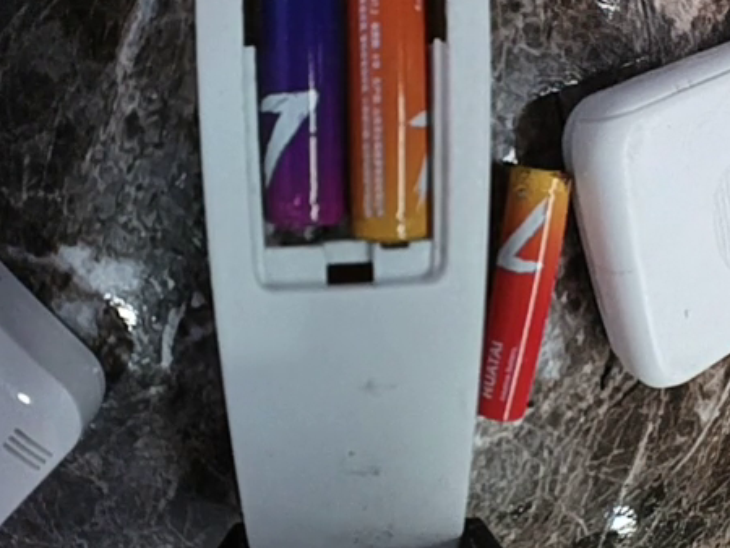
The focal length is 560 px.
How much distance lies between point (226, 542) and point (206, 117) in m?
0.066

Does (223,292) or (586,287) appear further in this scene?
(586,287)

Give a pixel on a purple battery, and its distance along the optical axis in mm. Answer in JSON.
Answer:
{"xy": [299, 55], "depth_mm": 60}

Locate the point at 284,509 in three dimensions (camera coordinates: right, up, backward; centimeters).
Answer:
(-1.2, -3.5, -7.7)

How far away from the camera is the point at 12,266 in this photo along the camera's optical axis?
0.081 metres

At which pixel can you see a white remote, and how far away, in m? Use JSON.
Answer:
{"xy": [346, 398], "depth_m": 0.073}

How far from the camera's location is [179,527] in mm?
100

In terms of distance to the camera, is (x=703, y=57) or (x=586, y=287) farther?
(x=586, y=287)

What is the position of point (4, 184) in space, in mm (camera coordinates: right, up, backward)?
(-59, 14, -77)

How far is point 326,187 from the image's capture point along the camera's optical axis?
6.5 centimetres

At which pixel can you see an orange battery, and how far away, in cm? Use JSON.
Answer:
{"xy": [388, 62], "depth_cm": 6.2}

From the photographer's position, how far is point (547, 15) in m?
0.084

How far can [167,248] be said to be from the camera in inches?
3.34

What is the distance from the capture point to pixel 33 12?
2.79 inches

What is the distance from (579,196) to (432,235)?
0.029 metres

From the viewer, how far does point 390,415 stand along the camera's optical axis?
0.245ft

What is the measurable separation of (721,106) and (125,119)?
0.095 metres

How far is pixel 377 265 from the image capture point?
0.228ft

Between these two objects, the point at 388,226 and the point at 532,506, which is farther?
the point at 532,506

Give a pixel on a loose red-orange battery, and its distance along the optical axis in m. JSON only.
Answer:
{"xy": [523, 289], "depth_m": 0.086}

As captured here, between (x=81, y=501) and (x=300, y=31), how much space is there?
0.095 meters
